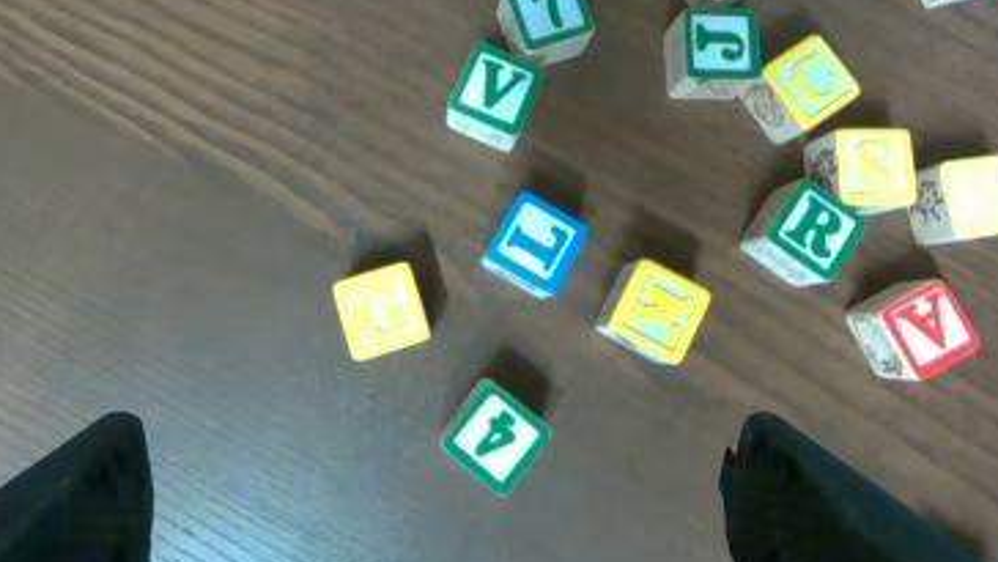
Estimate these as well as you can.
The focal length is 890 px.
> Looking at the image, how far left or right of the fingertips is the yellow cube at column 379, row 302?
left 1.9 cm
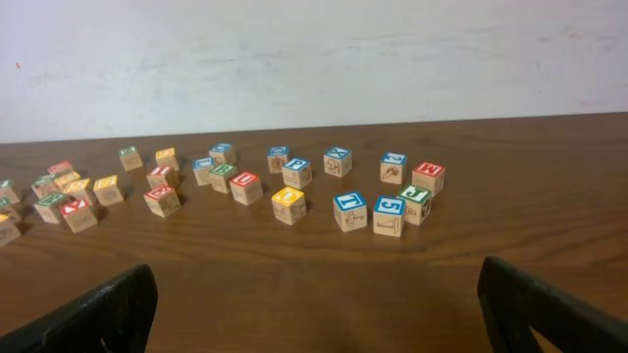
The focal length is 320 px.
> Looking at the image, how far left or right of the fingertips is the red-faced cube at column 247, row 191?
left 8.4 cm
